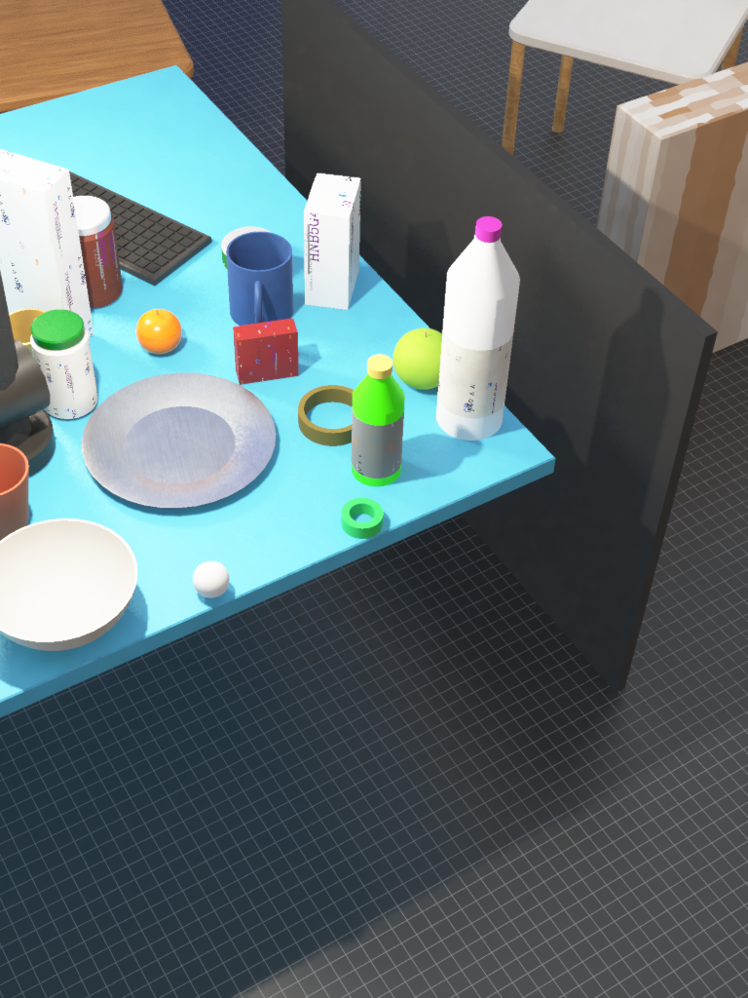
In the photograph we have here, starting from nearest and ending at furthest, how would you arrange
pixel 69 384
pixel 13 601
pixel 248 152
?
pixel 13 601 < pixel 69 384 < pixel 248 152

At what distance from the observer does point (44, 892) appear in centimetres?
213.2

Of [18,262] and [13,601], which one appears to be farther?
[18,262]

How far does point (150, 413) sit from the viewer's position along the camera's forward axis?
6.178ft

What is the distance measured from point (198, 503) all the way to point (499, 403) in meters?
0.407

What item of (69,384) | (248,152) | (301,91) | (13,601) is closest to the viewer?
(13,601)

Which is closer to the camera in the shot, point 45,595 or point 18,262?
point 45,595

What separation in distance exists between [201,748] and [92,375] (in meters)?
0.730

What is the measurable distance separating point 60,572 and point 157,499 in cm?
15.5

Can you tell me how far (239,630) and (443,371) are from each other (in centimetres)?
83.1

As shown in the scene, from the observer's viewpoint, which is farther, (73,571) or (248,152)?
(248,152)

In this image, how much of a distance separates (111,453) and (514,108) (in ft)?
5.461

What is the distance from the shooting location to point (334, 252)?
1975mm

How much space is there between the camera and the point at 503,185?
2125mm

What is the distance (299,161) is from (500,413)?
3.449 feet

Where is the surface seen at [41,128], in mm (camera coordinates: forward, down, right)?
(2344, -607, -545)

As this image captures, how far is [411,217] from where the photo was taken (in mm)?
2411

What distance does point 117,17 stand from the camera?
2995mm

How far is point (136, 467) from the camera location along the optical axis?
5.956 feet

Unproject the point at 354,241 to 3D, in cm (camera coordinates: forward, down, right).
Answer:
(200.9, -36.2, -2.8)

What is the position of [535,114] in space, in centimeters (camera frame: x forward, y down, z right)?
(362.7, -97.4, 40.9)

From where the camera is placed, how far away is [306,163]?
106.05 inches

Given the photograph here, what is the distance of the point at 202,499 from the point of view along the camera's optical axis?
176.5 cm
